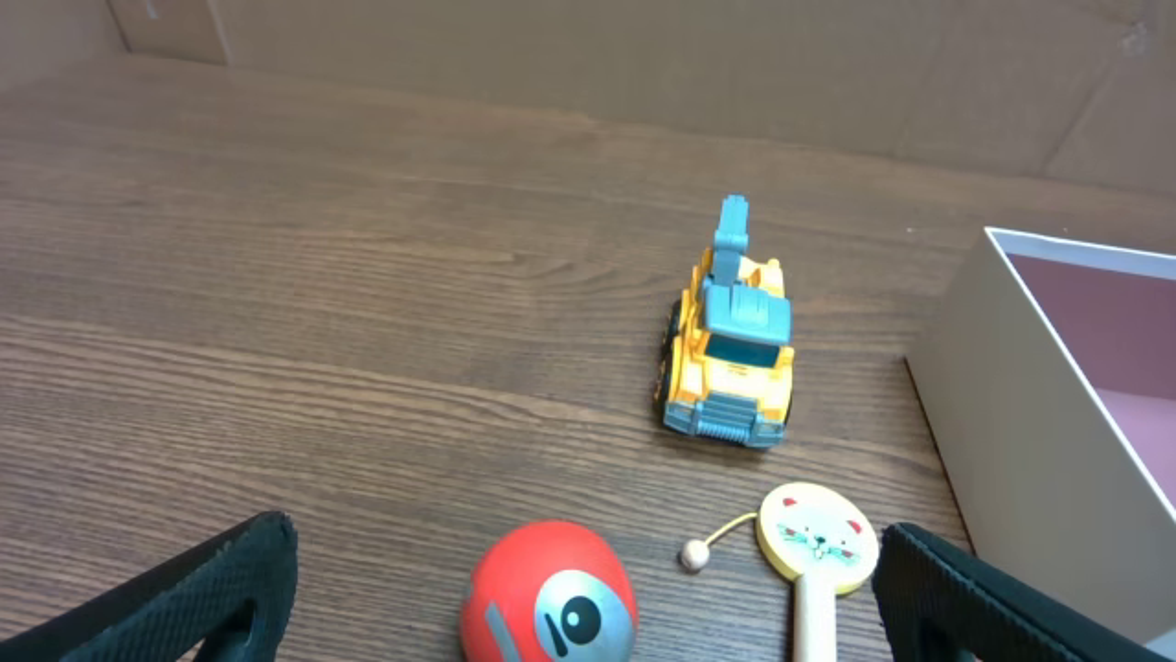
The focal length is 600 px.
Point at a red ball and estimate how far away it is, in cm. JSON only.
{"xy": [548, 593], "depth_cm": 17.8}
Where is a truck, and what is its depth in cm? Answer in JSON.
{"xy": [734, 350], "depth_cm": 27.0}
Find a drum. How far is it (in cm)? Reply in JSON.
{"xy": [816, 539], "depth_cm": 25.2}
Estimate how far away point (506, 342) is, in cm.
33.7
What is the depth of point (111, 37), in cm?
59.0
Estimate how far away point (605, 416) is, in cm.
30.4
